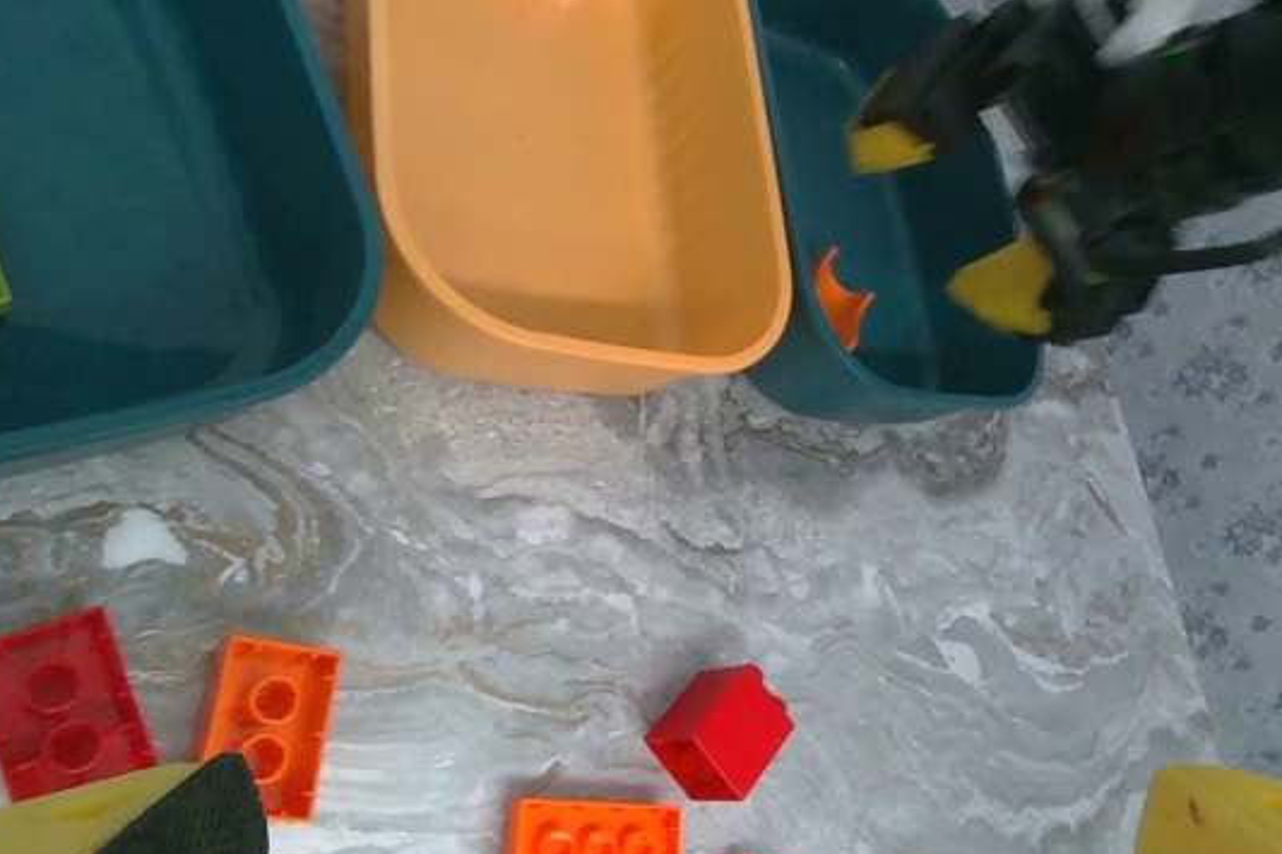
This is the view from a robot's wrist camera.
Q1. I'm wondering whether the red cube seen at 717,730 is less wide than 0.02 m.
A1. no

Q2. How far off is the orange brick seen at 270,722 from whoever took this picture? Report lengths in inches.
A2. 10.3 in

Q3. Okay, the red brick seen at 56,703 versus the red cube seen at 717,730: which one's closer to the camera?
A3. the red brick

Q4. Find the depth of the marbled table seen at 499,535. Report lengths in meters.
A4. 0.341 m

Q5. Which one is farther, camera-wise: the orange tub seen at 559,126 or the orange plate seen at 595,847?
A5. the orange tub

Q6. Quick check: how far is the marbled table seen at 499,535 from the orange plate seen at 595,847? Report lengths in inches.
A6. 4.4 in

